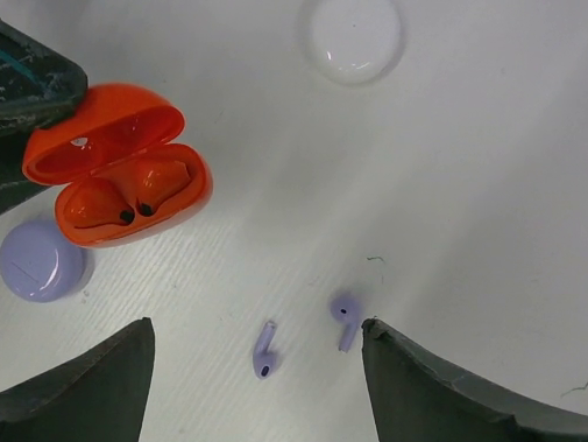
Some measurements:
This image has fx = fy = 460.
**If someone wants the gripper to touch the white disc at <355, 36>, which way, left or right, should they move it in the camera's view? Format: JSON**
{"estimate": "right"}

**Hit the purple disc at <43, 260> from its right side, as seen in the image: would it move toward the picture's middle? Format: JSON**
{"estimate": "no"}

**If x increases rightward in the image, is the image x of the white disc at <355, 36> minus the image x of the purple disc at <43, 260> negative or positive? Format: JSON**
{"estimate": "positive"}

